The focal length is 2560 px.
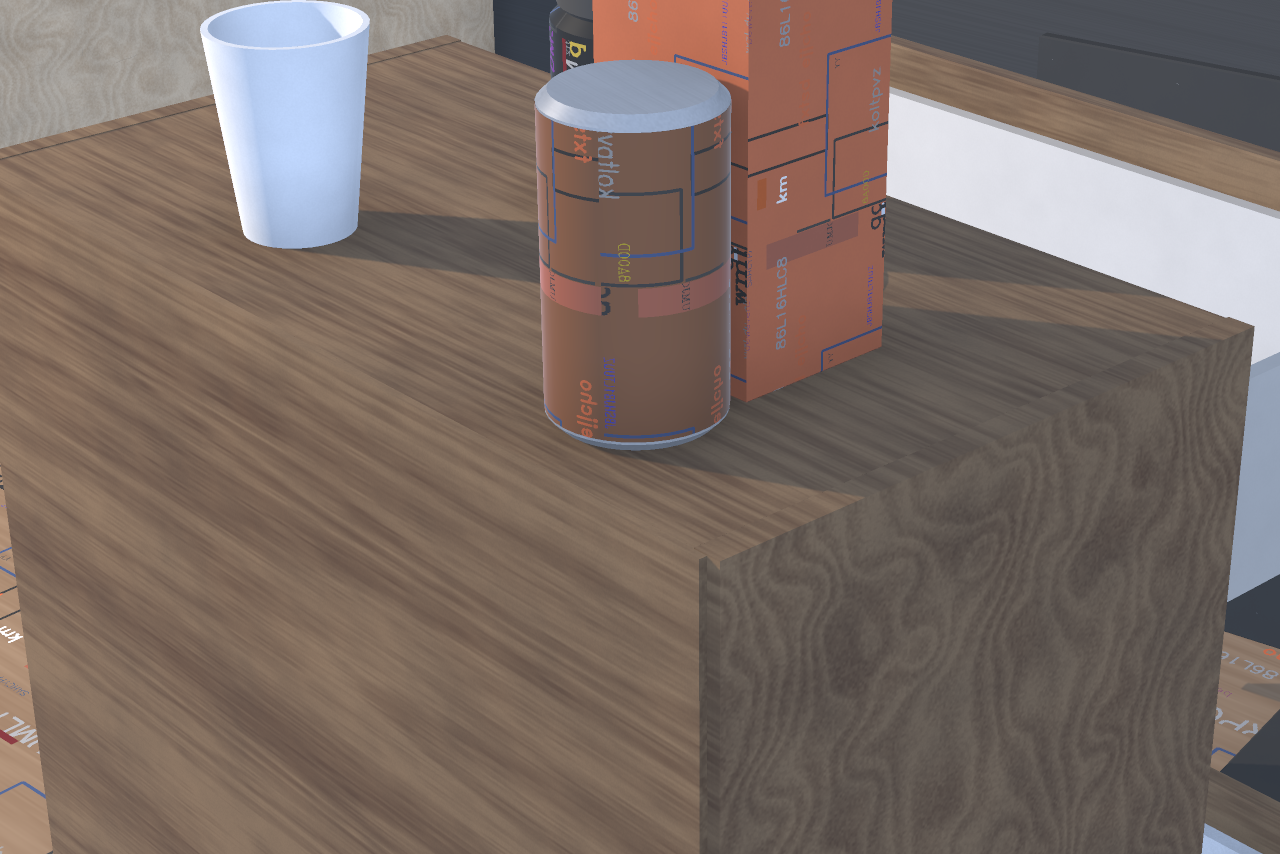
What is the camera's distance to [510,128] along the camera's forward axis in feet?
3.907

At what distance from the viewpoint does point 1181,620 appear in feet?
3.307

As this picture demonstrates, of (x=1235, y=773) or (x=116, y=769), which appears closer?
(x=116, y=769)

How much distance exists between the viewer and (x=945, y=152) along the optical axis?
133.0 cm

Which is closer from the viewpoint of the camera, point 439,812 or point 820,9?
point 820,9

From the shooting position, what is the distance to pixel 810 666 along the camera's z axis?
86.1 centimetres

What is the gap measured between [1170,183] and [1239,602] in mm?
316

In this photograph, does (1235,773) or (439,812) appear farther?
(1235,773)

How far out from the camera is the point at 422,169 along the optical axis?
114.2 cm

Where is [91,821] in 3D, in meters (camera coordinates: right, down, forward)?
(-0.272, 0.195, 1.267)

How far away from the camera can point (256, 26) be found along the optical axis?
3.506 feet

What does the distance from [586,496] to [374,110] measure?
416mm

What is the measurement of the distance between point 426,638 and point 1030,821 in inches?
9.53

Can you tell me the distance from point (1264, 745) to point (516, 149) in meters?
0.610

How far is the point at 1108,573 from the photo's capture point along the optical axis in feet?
3.158

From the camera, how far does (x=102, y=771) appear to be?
1.237m

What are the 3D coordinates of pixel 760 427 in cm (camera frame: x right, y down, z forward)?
(4.2, 0.0, 90.1)
